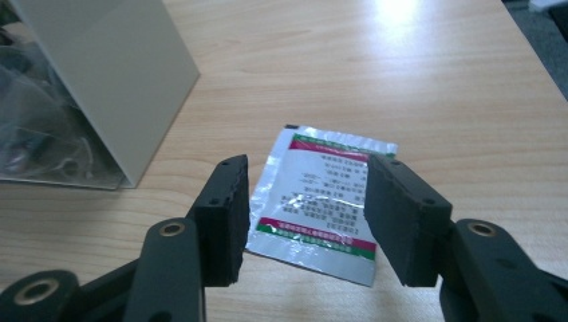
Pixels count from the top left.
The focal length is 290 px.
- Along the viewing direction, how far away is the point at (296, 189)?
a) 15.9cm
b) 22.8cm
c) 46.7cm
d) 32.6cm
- a
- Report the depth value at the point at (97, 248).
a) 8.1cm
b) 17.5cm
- b
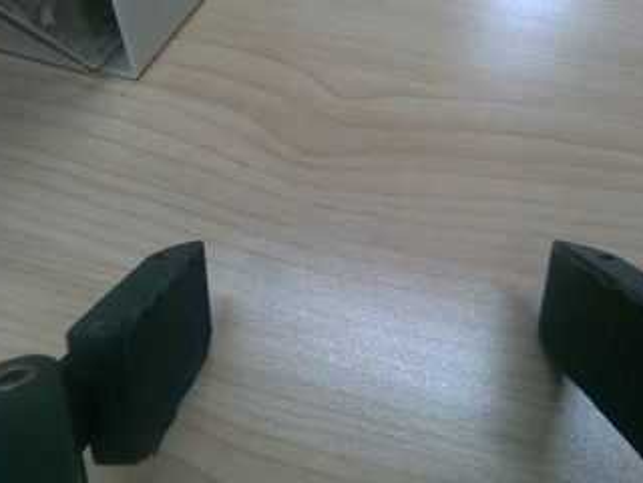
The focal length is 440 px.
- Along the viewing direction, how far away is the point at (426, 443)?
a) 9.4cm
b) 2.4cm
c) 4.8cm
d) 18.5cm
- a
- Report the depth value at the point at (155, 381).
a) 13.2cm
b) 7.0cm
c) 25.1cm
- b
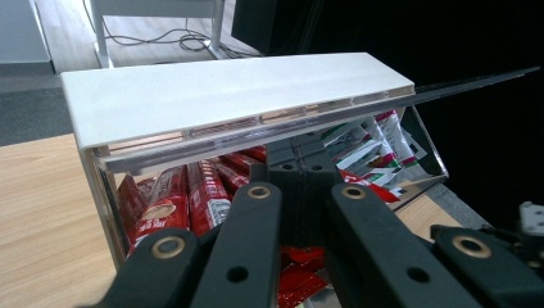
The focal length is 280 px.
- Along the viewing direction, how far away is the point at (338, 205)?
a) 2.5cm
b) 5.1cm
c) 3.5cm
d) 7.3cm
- d
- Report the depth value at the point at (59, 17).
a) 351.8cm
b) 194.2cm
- b
